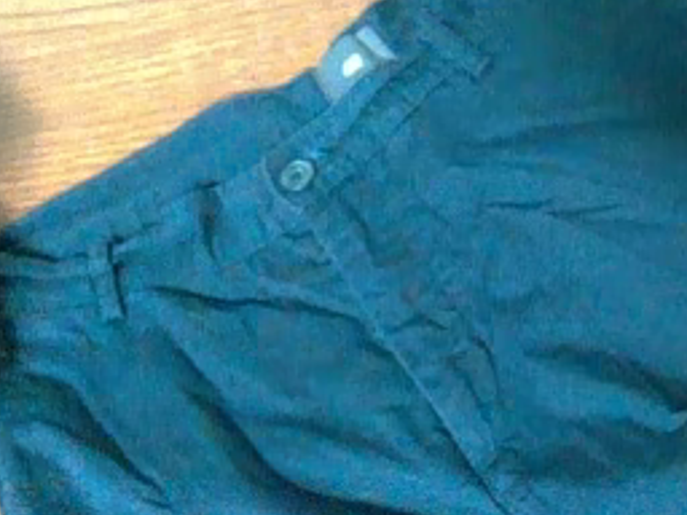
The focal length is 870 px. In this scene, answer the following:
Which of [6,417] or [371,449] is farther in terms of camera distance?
[6,417]

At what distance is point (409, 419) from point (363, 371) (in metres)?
0.033

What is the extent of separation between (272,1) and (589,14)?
16.4 centimetres

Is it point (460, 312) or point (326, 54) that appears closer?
point (460, 312)

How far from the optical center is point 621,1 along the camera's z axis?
41.2 cm

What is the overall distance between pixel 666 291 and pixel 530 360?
6.8cm

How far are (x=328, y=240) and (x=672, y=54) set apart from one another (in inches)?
7.17

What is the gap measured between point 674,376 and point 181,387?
22.8 centimetres

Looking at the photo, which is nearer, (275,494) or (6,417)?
(275,494)

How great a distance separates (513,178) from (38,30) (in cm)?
27.9

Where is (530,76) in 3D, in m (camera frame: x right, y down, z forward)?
(0.090, -0.086, 0.418)

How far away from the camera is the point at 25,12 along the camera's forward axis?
1.676ft

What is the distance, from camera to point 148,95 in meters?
0.476

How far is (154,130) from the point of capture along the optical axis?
0.470 m

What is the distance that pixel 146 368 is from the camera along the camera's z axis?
43.1 centimetres

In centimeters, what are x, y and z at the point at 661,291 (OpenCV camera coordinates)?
(14.2, 1.5, 37.8)

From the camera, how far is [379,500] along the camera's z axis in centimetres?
37.8

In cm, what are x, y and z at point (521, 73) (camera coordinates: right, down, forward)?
(8.7, -8.8, 41.9)

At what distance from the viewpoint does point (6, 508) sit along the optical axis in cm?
42.4

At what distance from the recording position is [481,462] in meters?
0.369

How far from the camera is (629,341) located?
1.234 feet
